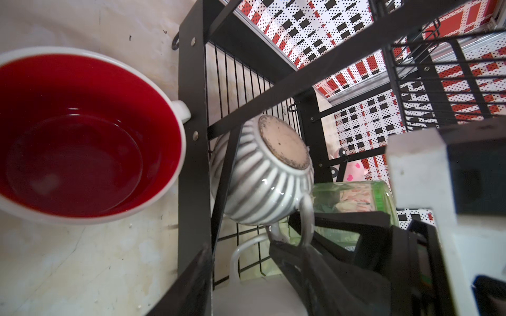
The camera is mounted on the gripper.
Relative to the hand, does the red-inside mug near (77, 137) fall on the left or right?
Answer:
Left
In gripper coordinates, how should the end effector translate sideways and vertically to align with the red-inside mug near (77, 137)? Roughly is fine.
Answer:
13cm left, then 4cm up
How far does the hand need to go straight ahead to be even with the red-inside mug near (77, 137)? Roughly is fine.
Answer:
About 6cm
